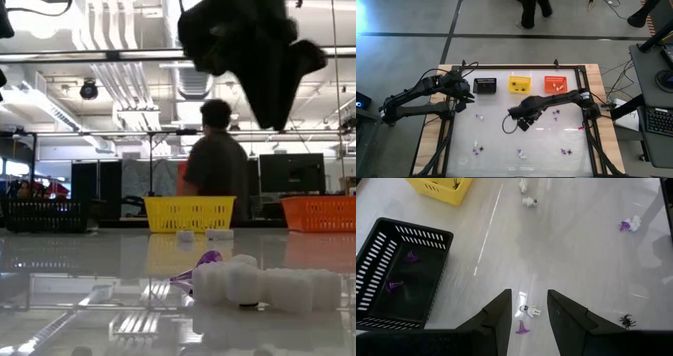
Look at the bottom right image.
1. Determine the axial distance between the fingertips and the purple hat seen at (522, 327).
about 12.8cm
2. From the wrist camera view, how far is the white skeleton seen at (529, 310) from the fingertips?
about 18.0cm
